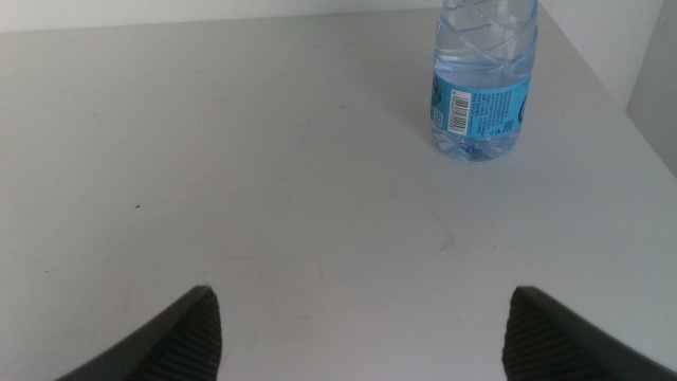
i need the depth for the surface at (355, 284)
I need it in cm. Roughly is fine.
27 cm
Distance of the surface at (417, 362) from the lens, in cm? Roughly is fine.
23 cm
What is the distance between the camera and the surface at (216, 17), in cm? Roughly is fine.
59 cm
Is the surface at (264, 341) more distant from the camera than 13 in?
Nope
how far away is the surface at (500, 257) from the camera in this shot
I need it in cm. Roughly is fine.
28 cm
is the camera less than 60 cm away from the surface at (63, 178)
Yep
